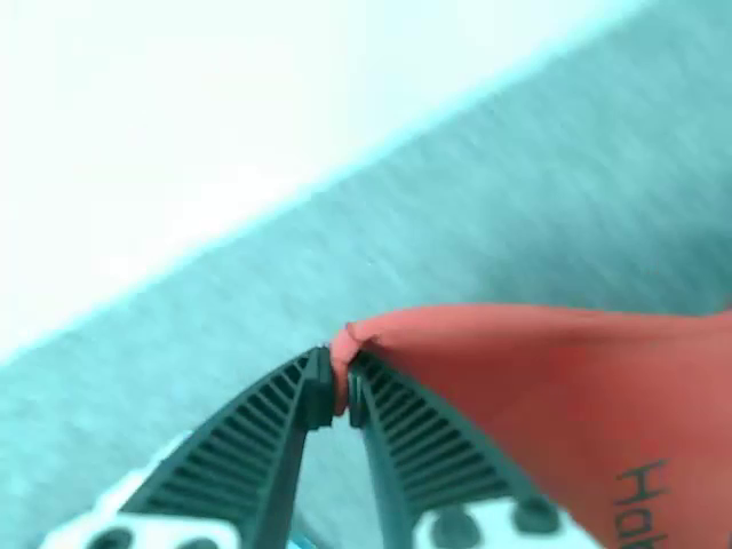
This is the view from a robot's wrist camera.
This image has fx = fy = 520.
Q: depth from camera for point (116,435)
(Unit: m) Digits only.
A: 0.370
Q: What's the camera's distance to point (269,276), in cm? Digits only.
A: 38.6
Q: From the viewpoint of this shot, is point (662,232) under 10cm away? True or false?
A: false
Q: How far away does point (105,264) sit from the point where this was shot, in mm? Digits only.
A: 420
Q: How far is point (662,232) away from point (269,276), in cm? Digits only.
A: 26.0
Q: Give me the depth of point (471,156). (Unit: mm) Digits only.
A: 371
